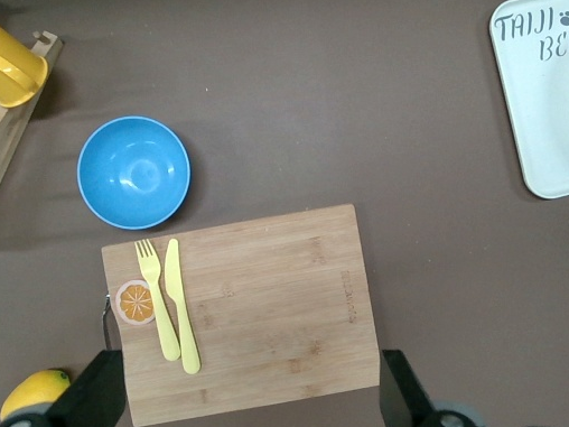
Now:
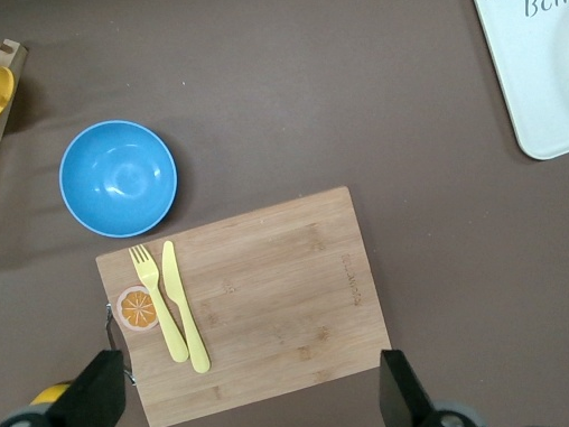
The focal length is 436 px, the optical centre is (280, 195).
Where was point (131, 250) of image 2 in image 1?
[137, 244]
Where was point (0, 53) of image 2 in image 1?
[38, 43]
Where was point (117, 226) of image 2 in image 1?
[126, 219]
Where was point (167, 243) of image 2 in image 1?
[172, 241]
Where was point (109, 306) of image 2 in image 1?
[108, 297]
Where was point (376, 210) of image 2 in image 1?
[380, 230]
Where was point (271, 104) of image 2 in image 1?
[288, 118]
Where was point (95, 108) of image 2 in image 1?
[120, 104]
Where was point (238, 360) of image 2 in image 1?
[228, 365]
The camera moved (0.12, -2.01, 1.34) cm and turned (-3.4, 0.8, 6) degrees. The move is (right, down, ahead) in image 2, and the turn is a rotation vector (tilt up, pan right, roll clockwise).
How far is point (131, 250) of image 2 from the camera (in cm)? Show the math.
Same point in image 1: (137, 244)
Lens distortion: small
With the camera's turn undone = (137, 244) rotated by (3.4, -0.8, -6) degrees = (136, 233)
Shift in y = 233 − 250 = -17 px
Pixels from centre = 233 − 195 = 38 px
Depth = (focal length × move down − pixels from centre × move ahead) ÷ shift = (436 × (-2.01) − 38 × 1.34) ÷ (-17) = (-876.36 − 50.92) ÷ (-17) = -927.28 ÷ (-17) = 54.5 cm
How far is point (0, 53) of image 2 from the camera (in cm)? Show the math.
Same point in image 1: (38, 43)
Lens distortion: small
With the camera's turn undone = (38, 43) rotated by (3.4, -0.8, -6) degrees = (8, 40)
Shift in y = 40 − 53 = -13 px
Pixels from centre = 40 − 195 = -155 px
Depth = (focal length × move down − pixels from centre × move ahead) ÷ shift = (436 × (-2.01) − (-155) × 1.34) ÷ (-13) = (-876.36 − (-207.7)) ÷ (-13) = -668.66 ÷ (-13) = 51.4 cm
